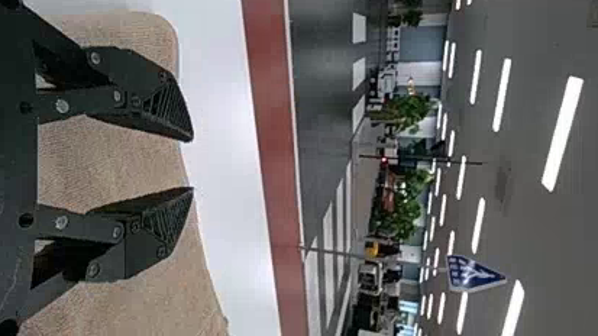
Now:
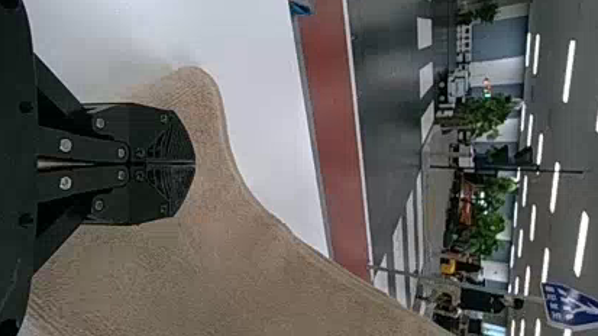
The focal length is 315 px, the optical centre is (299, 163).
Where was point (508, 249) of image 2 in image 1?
[422, 234]
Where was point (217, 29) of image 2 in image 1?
out of view
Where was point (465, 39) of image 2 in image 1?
[394, 40]
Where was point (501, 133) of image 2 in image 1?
[421, 129]
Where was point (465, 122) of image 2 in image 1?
[391, 116]
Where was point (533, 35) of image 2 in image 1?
[450, 42]
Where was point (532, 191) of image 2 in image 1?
[443, 182]
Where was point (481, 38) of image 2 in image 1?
[408, 41]
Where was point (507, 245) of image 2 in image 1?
[421, 231]
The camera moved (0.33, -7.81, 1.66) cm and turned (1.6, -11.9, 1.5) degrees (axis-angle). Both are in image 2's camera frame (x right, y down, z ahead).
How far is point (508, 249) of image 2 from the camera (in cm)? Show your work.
In image 1: (422, 234)
Lens distortion: small
Without the rotation = (422, 234) rotated by (-1.6, 11.9, -1.5) degrees = (509, 247)
Shift in y = 247 - 249 = -2 px, too small to triangulate
Estimated depth ≈ 797.8 cm
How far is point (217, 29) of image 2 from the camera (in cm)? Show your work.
In image 1: out of view, so can't triangulate
Estimated depth ≈ 29.2 cm
